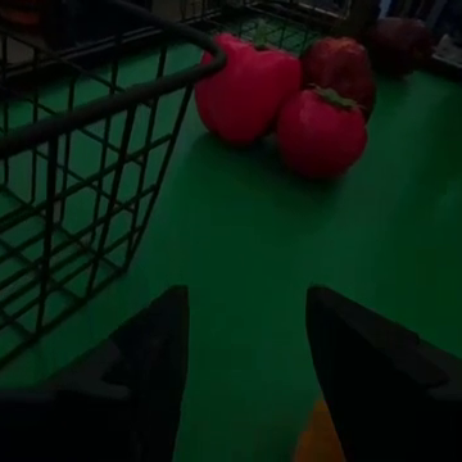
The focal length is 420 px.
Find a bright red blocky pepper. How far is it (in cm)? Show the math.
Location: (243, 95)
Edge pixels: (226, 140), (262, 51)
Size in the image = sqrt((262 - 226)**2 + (140 - 51)**2) = 96 px
Actual size ~ 7.0 cm
Depth = focal length * actual size / size in the image = 420 * 7.0 / 96 = 30.6 cm
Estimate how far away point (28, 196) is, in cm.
25.9
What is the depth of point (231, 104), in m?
0.31
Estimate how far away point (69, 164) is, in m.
0.29
